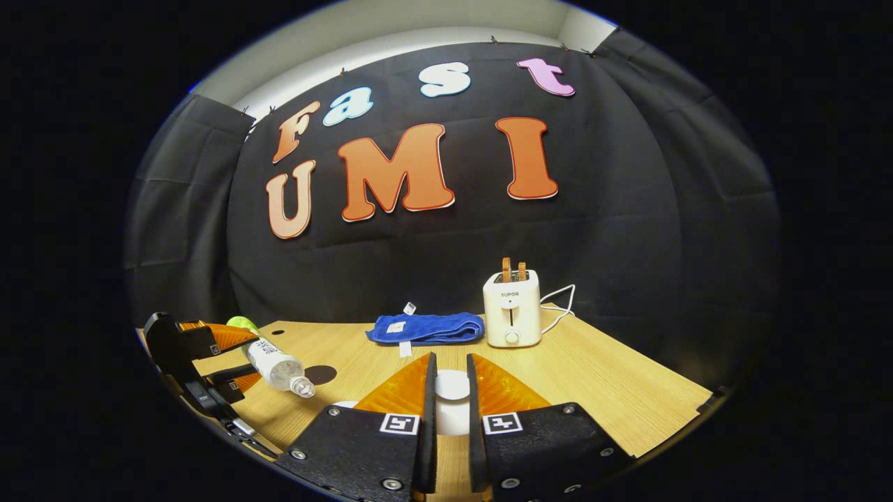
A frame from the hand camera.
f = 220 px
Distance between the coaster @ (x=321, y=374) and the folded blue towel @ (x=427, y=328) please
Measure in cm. 28.1 centimeters.
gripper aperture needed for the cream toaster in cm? 10.9 centimeters.
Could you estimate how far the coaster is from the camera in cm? 34.7 centimeters.
